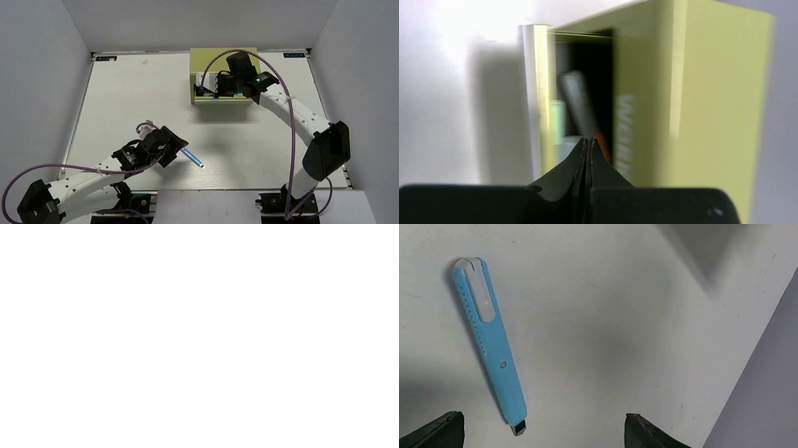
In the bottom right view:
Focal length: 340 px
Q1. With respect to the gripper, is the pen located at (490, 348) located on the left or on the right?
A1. left

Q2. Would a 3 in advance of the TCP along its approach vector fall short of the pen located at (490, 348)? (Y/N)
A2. N

